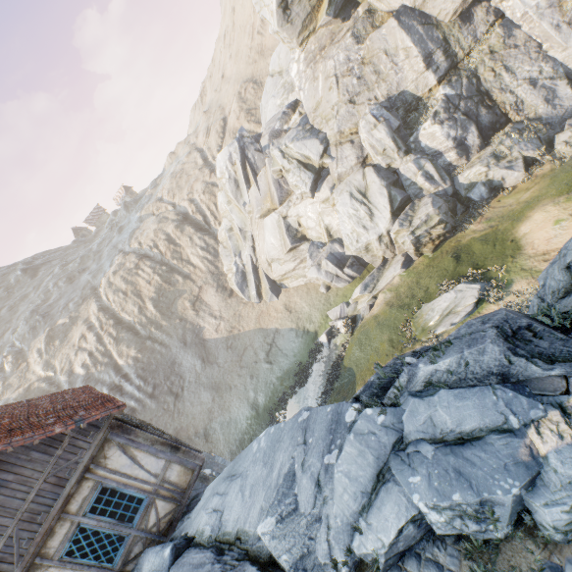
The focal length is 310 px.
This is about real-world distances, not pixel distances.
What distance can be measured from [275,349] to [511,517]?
23.6 metres

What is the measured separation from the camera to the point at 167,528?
8.24 meters

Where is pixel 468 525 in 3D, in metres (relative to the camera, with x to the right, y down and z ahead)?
(2.28, 3.00, 3.90)

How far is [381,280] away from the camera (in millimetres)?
21978

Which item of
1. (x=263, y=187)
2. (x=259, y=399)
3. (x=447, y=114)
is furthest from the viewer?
(x=263, y=187)

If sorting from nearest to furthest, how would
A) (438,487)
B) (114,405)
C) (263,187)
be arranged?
(438,487)
(114,405)
(263,187)

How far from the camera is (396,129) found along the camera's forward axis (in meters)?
21.2

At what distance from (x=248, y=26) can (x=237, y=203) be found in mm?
36694

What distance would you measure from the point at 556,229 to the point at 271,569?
16.1 m

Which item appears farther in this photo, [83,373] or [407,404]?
[83,373]

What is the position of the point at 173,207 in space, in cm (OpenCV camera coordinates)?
(-1811, -1251, 5020)

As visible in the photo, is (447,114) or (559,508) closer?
(559,508)

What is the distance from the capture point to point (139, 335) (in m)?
37.7

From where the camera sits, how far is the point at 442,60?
64.9 ft

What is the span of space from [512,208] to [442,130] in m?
6.83

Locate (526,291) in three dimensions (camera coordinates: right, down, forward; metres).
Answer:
(9.68, 0.25, 12.87)

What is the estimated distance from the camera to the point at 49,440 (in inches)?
274

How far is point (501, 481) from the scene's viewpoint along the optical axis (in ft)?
12.7

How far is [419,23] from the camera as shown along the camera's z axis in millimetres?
19975

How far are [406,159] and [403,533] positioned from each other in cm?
2143

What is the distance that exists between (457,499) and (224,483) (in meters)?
5.89

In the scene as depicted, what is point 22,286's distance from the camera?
7350 cm

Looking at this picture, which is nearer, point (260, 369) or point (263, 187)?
point (260, 369)
